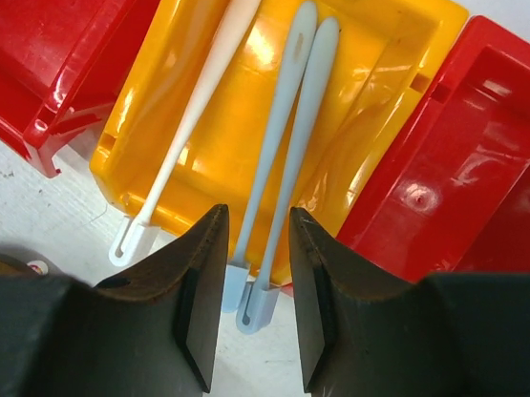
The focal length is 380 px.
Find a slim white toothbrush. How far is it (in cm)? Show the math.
Pixel: (254, 314)
Opposite edges: (249, 333), (337, 22)
Apparent span = √((337 - 249)² + (333 - 22)²) = 323 px
True span ≈ 18.7 cm
Distance from the camera = focal length × true span / apparent span = 380 × 18.7 / 323 = 22.0 cm
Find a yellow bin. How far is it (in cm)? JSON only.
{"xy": [401, 28], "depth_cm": 18.5}
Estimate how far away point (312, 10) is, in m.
0.219
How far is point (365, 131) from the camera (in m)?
0.186
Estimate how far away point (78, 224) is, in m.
0.273
